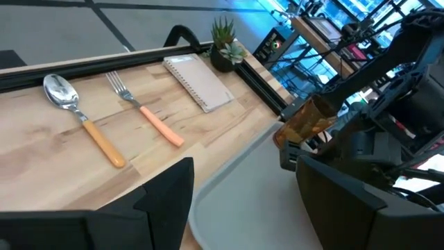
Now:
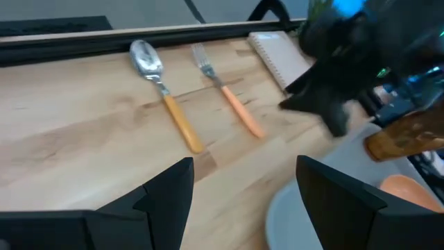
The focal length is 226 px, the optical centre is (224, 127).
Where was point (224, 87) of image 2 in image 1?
[142, 108]
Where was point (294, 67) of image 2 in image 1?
[207, 83]
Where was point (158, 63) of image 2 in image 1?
[73, 93]
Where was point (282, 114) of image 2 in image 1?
[199, 124]
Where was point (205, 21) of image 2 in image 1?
[132, 46]
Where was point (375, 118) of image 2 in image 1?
[281, 117]
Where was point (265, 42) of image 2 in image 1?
[178, 64]
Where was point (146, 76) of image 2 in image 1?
[61, 106]
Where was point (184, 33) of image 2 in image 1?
[98, 64]
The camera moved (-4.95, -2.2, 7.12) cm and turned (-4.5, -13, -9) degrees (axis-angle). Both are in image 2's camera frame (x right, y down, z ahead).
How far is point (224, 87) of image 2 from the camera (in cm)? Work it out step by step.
Same point in image 1: (142, 108)
Lens distortion: small
Without the rotation = (142, 108) rotated by (4.5, 13, 9) degrees = (201, 83)
Shift in x = 201 − 224 = -23 px
Pixels from centre = 201 − 224 = -23 px
Depth = (focal length × move right − pixels from centre × move ahead) ÷ shift = (226 × (-4.95) − (-23) × 7.12) ÷ (-23) = (-1118.7 − (-163.76)) ÷ (-23) = -954.94 ÷ (-23) = 41.5 cm
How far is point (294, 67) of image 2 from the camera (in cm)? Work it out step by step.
Same point in image 1: (207, 83)
Lens distortion: small
Without the rotation = (207, 83) rotated by (4.5, 13, 9) degrees = (267, 65)
Shift in x = 267 − 294 = -27 px
Pixels from centre = 267 − 224 = 43 px
Depth = (focal length × move right − pixels from centre × move ahead) ÷ shift = (226 × (-4.95) − 43 × 7.12) ÷ (-27) = (-1118.7 − 306.16) ÷ (-27) = -1424.86 ÷ (-27) = 52.8 cm
